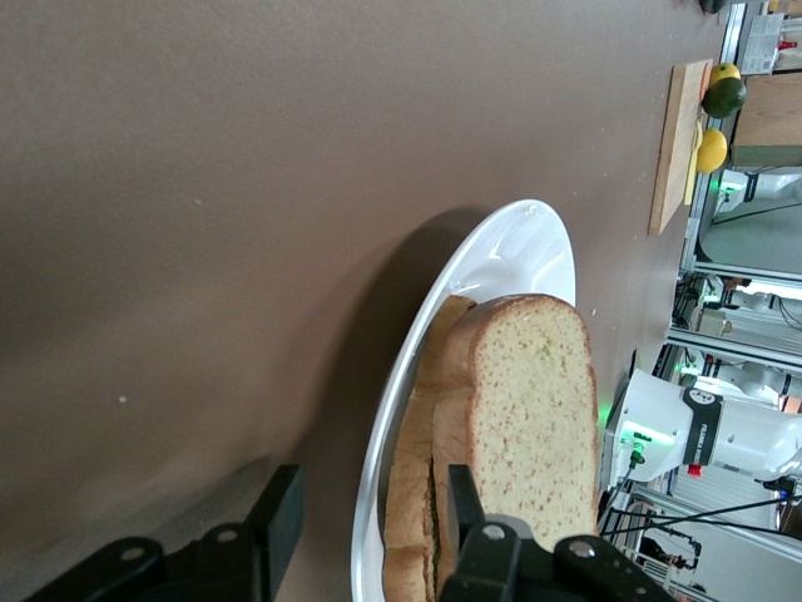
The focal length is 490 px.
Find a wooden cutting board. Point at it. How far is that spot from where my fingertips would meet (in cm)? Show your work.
Where the fingertips would meet: pixel (374, 490), depth ≈ 16.4 cm
Wooden cutting board: pixel (689, 78), depth ≈ 69.6 cm
Forward = object depth − fingertip depth = 69.6 − 16.4 = 53.2 cm
Right of the fingertips ≈ 42.3 cm
Down from the fingertips ≈ -39.3 cm
Total distance = √(forward² + right² + down²) = √(53.2² + 42.3² + (-39.3)²) = 78.5 cm
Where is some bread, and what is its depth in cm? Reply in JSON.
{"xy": [516, 406], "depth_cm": 20.4}
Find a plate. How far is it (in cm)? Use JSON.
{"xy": [516, 251], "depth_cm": 24.4}
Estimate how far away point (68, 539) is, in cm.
11.0
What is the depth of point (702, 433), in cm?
75.6
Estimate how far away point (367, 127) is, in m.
0.167
